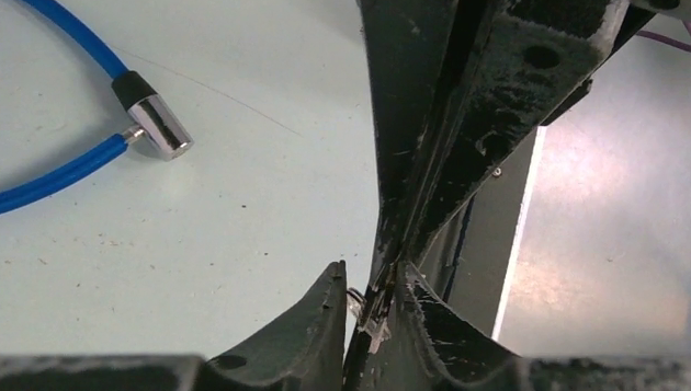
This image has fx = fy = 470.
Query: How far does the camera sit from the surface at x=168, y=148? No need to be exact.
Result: Around 32 centimetres.
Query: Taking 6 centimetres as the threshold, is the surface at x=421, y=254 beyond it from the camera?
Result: Yes.
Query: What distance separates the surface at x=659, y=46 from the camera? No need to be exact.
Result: Around 60 centimetres.
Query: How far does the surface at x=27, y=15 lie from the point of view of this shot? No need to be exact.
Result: Around 32 centimetres.
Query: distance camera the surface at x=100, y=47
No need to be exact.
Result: Around 32 centimetres.
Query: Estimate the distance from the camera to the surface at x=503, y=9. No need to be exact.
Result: Around 8 centimetres.
